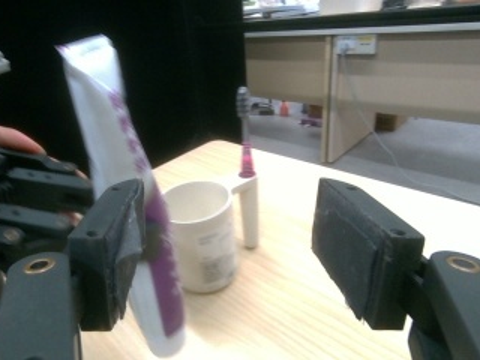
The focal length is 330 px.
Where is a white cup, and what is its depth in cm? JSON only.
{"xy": [197, 198], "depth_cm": 35.7}
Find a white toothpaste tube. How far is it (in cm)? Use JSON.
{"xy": [120, 164], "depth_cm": 14.7}
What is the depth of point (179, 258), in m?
0.32
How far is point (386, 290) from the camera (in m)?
0.07
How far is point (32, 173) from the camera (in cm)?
18.8
